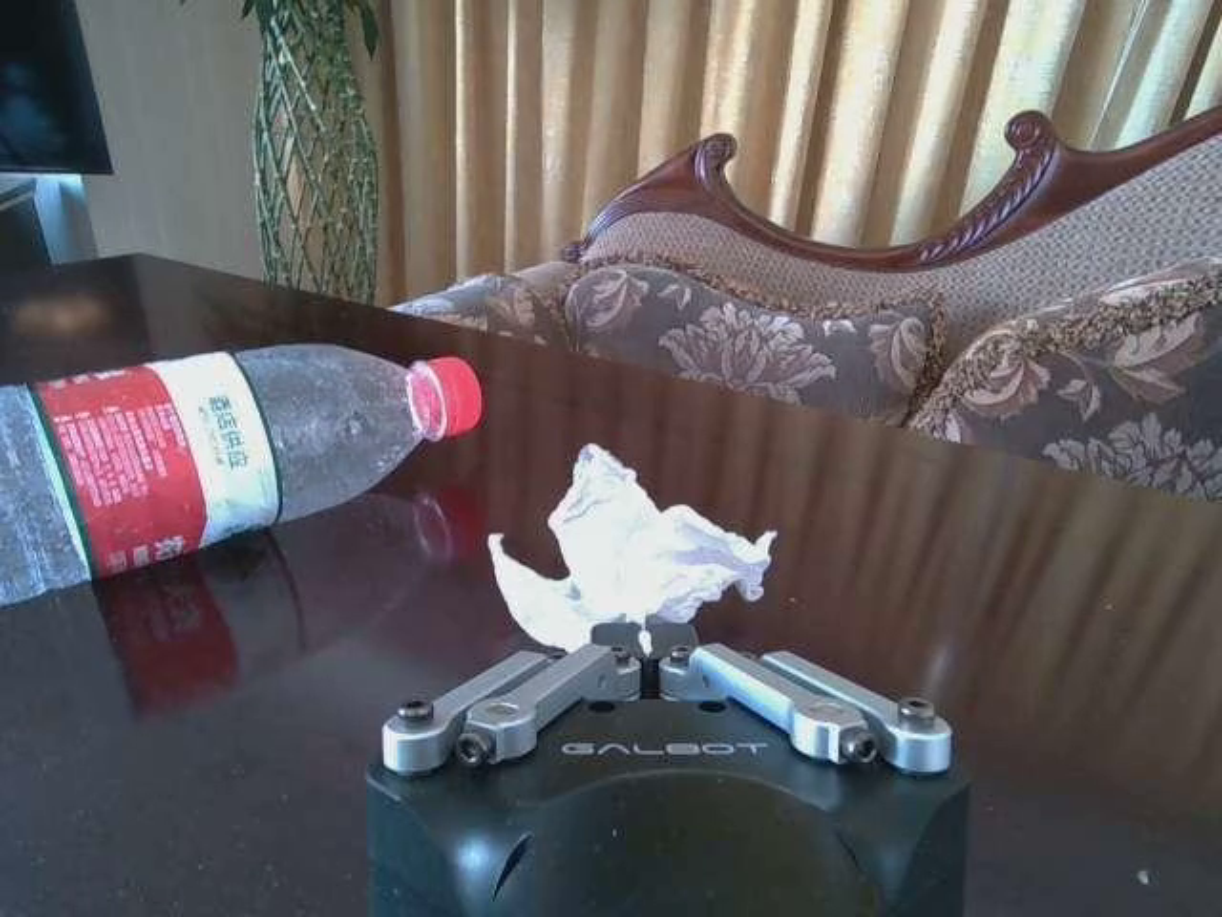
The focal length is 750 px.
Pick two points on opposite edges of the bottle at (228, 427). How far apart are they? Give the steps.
True span ≈ 5.8 cm
Edge pixels: (216, 354), (245, 529)
Apparent span = √((245 - 216)² + (529 - 354)²) = 177 px
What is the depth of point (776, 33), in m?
1.880
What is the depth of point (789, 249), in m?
1.521
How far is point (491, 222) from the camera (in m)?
2.460
